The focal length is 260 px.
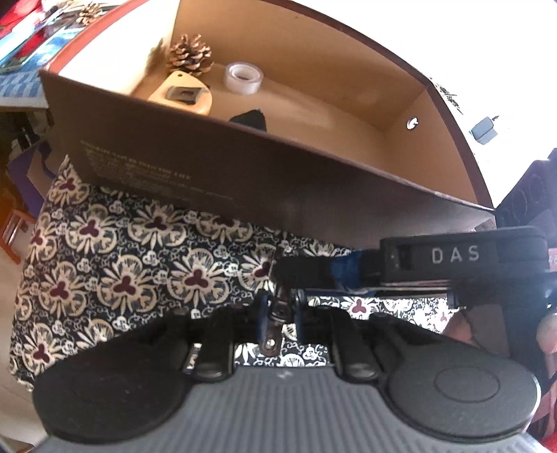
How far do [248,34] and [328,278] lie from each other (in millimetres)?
269

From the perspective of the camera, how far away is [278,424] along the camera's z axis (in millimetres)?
44

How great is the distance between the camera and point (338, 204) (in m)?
0.147

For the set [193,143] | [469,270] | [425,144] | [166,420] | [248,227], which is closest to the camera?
[166,420]

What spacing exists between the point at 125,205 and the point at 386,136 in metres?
0.332

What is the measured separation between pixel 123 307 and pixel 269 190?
0.404ft

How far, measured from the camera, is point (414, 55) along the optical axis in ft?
1.866

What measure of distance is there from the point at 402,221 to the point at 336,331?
0.109 metres

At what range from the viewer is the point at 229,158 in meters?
0.113

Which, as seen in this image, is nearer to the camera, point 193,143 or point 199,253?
point 193,143

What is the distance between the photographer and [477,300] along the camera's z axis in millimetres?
101

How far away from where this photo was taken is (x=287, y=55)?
0.251 metres

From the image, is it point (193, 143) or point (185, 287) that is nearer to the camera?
point (193, 143)

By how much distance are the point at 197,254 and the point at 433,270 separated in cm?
15.1

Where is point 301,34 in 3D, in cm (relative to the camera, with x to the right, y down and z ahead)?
(1.5, -21.6, 22.4)

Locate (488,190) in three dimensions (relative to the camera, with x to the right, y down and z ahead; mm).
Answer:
(173, -35, 170)

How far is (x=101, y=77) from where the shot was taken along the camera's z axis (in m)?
0.127

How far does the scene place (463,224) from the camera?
0.552 feet

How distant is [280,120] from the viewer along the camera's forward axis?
26.1cm

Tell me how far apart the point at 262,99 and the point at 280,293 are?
0.218 meters

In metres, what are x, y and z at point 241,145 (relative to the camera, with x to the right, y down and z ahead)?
(-0.019, -0.036, 0.103)

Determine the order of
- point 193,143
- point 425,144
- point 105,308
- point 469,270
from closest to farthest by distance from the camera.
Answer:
point 469,270, point 193,143, point 105,308, point 425,144

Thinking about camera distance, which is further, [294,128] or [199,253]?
[294,128]
